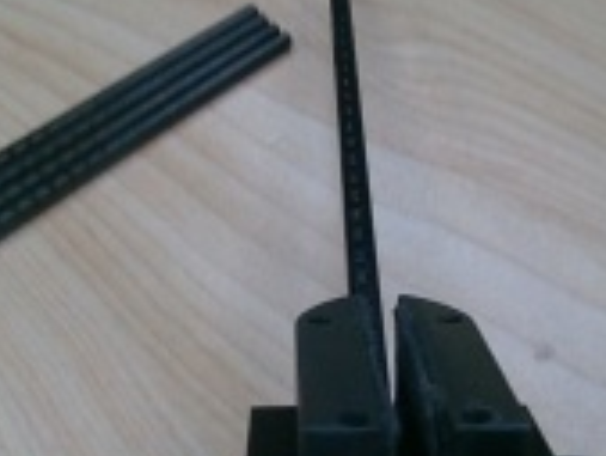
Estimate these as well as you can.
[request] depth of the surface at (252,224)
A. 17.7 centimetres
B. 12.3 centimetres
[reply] A
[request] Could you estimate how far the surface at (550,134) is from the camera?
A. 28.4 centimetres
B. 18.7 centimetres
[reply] B
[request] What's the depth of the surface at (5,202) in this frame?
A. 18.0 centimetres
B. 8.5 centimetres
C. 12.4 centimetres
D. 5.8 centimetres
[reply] A
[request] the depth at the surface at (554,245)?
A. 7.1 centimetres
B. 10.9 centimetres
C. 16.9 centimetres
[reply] C
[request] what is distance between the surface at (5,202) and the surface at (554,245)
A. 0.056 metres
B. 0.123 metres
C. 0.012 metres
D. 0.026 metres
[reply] B
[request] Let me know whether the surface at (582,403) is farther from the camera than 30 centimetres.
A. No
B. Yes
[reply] A
